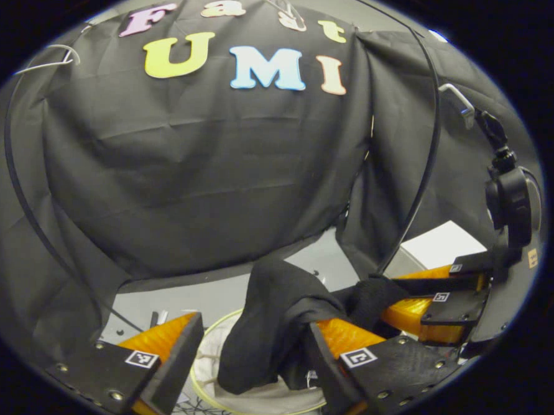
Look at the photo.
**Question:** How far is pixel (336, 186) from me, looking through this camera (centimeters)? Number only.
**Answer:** 106.5

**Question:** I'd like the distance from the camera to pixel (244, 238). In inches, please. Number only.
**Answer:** 41.1

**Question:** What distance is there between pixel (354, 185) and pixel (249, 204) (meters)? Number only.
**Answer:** 0.642

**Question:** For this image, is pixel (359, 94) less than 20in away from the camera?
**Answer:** nope

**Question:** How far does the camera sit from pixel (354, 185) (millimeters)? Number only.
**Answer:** 1120

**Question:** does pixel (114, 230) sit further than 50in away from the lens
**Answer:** nope

